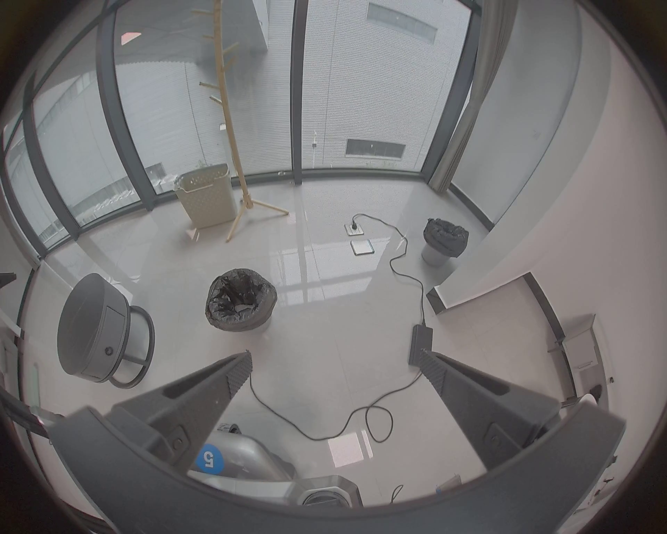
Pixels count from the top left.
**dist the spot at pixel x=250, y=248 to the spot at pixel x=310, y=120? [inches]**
approximately 44.8 inches

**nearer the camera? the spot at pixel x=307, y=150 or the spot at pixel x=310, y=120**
the spot at pixel x=310, y=120

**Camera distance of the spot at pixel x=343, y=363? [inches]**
approximately 29.1 inches

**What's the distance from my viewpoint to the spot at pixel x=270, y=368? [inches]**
approximately 27.2 inches

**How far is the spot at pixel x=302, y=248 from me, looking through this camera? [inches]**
approximately 43.5 inches

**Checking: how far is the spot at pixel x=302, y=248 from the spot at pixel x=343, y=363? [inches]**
approximately 27.4 inches

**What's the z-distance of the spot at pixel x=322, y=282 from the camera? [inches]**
approximately 38.5 inches

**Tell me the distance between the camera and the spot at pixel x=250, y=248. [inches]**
approximately 41.9 inches

